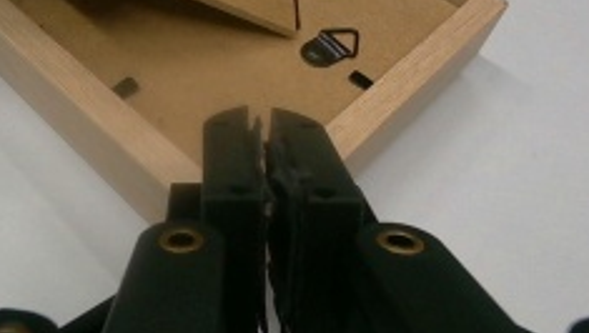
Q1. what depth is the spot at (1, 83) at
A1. Roughly 15.6 cm

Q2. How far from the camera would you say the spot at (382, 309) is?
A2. Roughly 6.7 cm

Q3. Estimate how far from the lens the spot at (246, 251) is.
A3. Roughly 7.7 cm

